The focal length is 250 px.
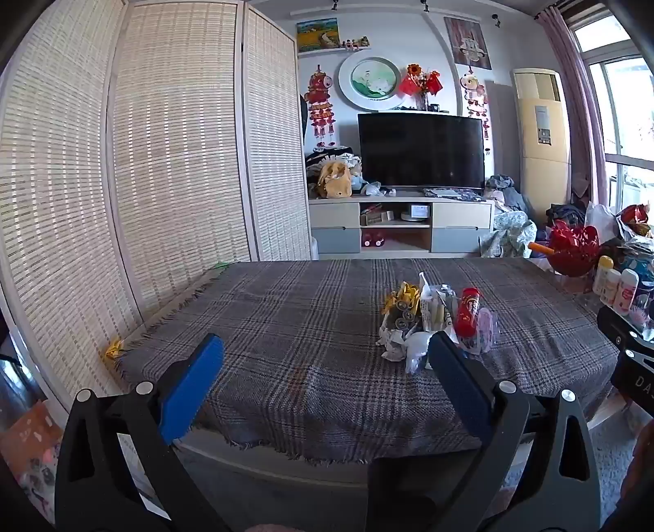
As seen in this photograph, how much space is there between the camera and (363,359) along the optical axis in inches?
13.61

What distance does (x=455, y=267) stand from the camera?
630mm

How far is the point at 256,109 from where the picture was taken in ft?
2.628

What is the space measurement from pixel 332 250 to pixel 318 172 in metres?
0.595

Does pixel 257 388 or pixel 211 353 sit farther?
pixel 257 388

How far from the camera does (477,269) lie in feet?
1.987

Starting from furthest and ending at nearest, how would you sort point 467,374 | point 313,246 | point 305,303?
point 313,246
point 305,303
point 467,374

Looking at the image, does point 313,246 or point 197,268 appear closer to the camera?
point 197,268

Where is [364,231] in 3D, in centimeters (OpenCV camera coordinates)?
(26.6, -23.6, 182.2)

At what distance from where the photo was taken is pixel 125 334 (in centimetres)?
53.2

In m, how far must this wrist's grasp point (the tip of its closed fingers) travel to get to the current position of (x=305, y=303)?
0.396

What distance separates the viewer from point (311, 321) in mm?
450

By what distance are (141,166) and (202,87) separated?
33.3 cm

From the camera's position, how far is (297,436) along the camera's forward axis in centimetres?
28.1

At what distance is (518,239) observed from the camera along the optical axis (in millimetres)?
1325

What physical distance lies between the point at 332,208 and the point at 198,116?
115.9 cm

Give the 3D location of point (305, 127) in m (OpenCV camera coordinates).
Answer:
(-0.197, -1.150, 1.911)

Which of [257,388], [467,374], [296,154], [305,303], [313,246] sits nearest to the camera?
[467,374]

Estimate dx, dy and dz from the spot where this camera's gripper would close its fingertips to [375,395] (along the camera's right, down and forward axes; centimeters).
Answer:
(5.9, 12.9, 14.7)

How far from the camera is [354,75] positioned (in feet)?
5.775

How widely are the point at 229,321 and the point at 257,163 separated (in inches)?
24.91

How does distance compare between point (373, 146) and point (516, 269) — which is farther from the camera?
point (373, 146)

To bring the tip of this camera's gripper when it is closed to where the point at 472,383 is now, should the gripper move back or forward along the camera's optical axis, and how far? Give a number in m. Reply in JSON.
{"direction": "back", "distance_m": 0.059}

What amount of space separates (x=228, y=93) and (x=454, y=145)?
5.856 ft

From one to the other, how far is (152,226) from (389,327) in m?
0.724

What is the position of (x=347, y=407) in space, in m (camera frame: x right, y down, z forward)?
(0.023, 0.172, 0.266)

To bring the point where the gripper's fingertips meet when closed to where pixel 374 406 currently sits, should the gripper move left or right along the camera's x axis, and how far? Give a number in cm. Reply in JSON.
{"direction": "right", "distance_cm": 5.5}
